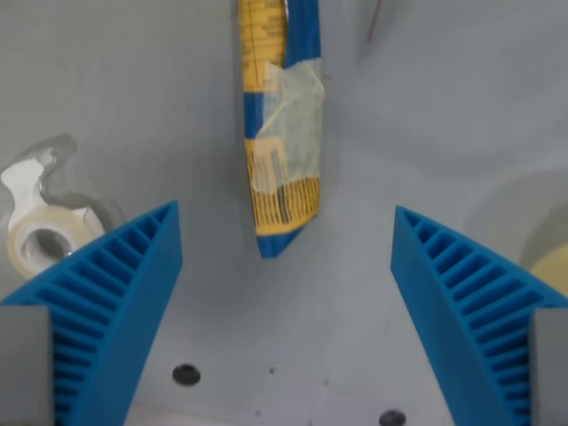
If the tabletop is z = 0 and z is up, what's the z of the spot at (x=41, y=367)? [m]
Around 0.21 m
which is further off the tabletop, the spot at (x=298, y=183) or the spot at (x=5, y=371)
The spot at (x=5, y=371)
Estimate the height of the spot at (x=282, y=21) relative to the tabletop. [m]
Around 0.03 m
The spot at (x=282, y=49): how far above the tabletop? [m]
Around 0.03 m
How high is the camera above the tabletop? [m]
Around 0.28 m
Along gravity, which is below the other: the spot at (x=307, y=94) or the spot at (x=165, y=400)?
The spot at (x=165, y=400)
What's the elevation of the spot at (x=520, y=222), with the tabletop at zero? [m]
Around 0.00 m
